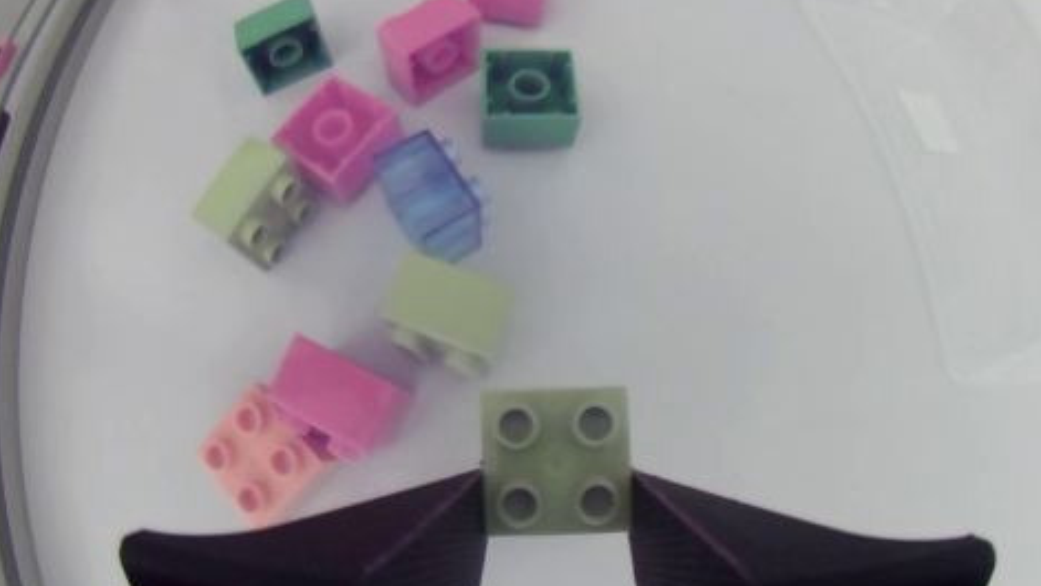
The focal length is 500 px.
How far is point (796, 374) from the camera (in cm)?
16.8
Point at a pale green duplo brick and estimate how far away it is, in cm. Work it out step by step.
Position in the image: (560, 463)
Edge pixels: (554, 387), (559, 533)
Apparent size = √((559 − 554)² + (533 − 387)²) = 146 px
Real size ≈ 3.0 cm
Distance from the camera = focal length × real size / apparent size = 500 × 3.0 / 146 = 10.3 cm
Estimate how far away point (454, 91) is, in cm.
16.8
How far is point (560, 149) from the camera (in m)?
0.17
